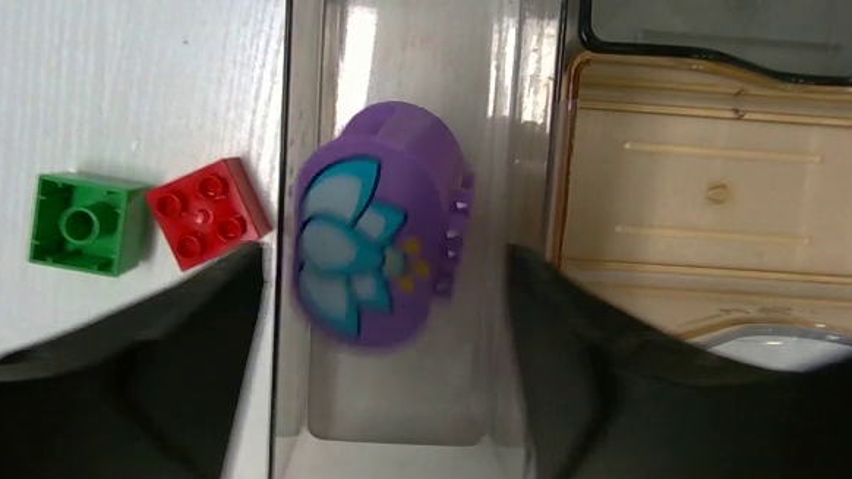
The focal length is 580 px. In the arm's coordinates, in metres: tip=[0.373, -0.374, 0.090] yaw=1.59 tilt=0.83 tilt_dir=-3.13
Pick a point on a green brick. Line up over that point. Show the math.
Green brick: pixel (91, 220)
Where the gripper would land: (384, 257)
Gap right in the picture ~ -0.110 m
Gap up in the picture ~ 0.003 m
Picture right, in the arm's axes = (cos(yaw), sin(yaw)) = (cos(1.59), sin(1.59)) = (-0.019, 1.000)
Picture up, in the arm's axes = (-sin(yaw), cos(yaw)) = (-1.000, -0.019)
Move = gap right * picture right + gap up * picture up = -0.110 * (-0.019, 1.000) + 0.003 * (-1.000, -0.019) = (-0.001, -0.110) m
Target = tip + move = (0.373, -0.374) + (-0.001, -0.110) = (0.372, -0.484) m
Length of the move = sqrt((-0.001)**2 + (-0.110)**2) = 0.110 m
Lined up already (within 0.02 m)? 0.110 >= 0.02, so no
